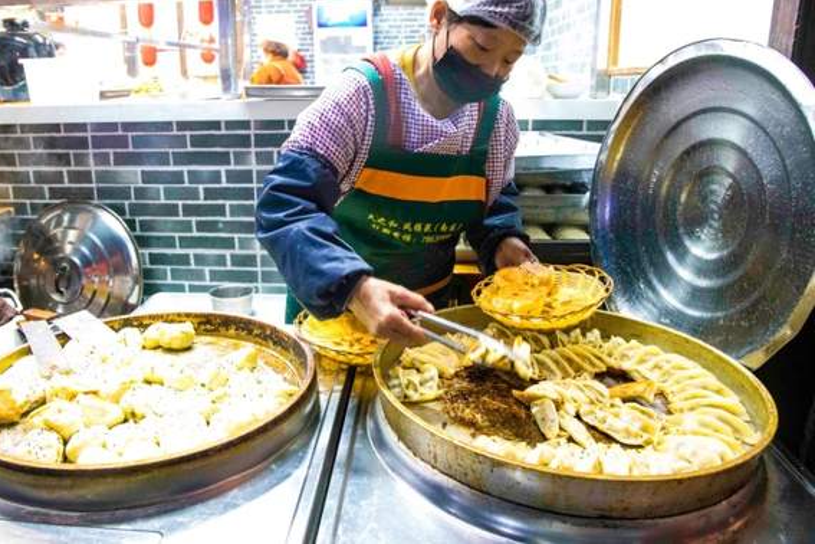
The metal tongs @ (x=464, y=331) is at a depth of 130 centimetres.
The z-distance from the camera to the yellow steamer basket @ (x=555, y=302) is 147 centimetres.
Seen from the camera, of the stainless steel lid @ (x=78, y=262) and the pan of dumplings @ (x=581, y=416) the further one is the stainless steel lid.
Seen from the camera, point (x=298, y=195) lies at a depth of 152 centimetres.
